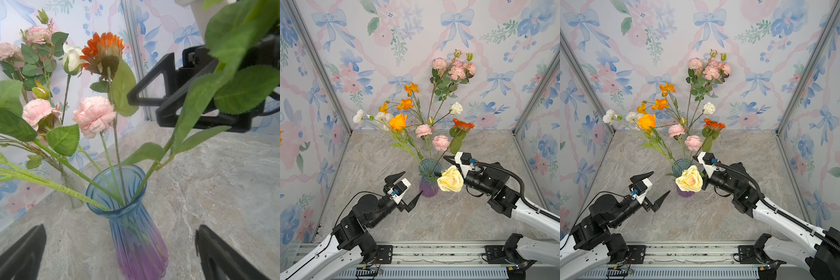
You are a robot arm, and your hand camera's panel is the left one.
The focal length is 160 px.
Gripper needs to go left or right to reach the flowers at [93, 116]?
Left!
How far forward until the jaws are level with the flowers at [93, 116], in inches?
7.5 in ahead.
